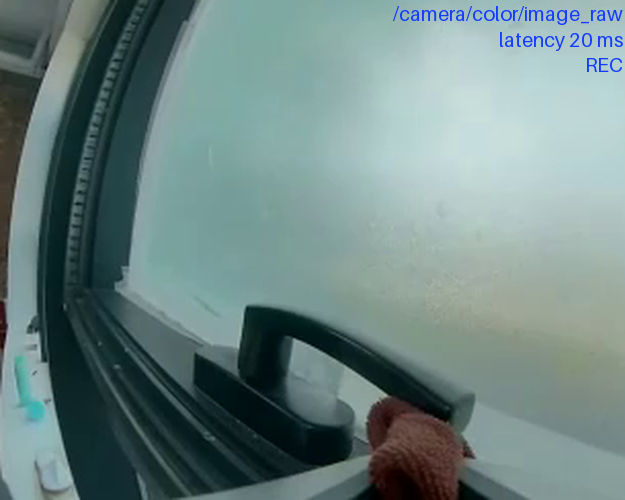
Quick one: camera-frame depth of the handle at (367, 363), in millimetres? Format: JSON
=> {"result_mm": 96}
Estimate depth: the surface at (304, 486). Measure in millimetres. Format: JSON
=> {"result_mm": 74}
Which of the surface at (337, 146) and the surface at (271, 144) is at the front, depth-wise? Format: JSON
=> {"result": "surface at (337, 146)"}
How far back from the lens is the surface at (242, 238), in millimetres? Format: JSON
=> {"result_mm": 239}
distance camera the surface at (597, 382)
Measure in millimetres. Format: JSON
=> {"result_mm": 75}
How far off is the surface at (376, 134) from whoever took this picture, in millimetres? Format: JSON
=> {"result_mm": 165}
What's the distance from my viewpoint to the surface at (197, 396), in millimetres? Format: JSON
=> {"result_mm": 178}
